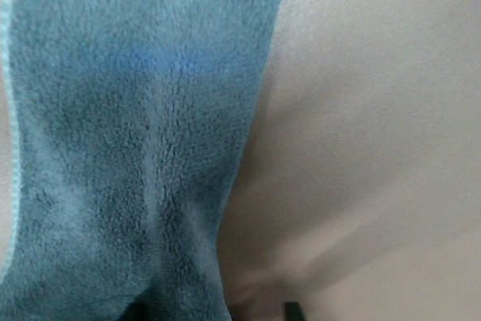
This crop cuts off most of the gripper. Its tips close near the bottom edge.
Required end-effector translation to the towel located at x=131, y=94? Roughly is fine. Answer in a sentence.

The three-part move needed to put the fingertips on the towel located at x=131, y=94 is 3 cm left, 10 cm up and 3 cm back.

